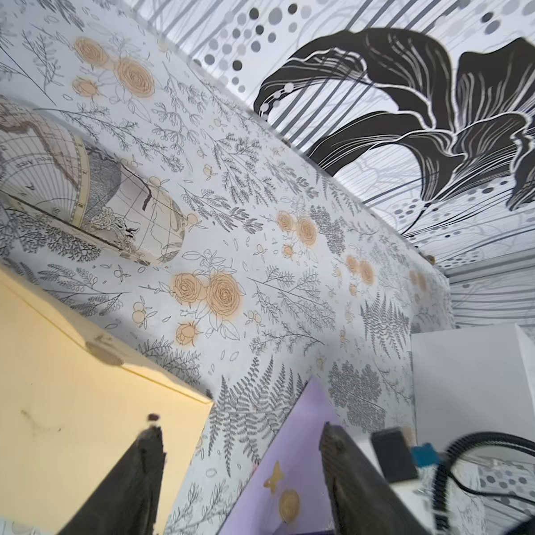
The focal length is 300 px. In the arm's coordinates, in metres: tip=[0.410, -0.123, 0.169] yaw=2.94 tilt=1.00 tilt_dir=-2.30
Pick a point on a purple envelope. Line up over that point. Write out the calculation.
Purple envelope: pixel (296, 478)
Where the gripper would land: (98, 410)
Gap right in the image ≈ 0.200 m
Gap up in the image ≈ -0.067 m
Image right, in the arm's axes = (cos(yaw), sin(yaw)) = (cos(2.94), sin(2.94)) = (-0.980, 0.200)
Image up, in the arm's axes = (-sin(yaw), cos(yaw)) = (-0.200, -0.980)
Move = gap right × image right + gap up × image up = 0.200 × (-0.980, 0.200) + (-0.067) × (-0.200, -0.980) = (-0.183, 0.106) m
New position = tip + move = (0.410, -0.123) + (-0.183, 0.106) = (0.227, -0.017) m
Length of the move = √((-0.183)² + 0.106²) = 0.211 m
Lined up already (within 0.02 m)? 0.211 ≥ 0.02, so no
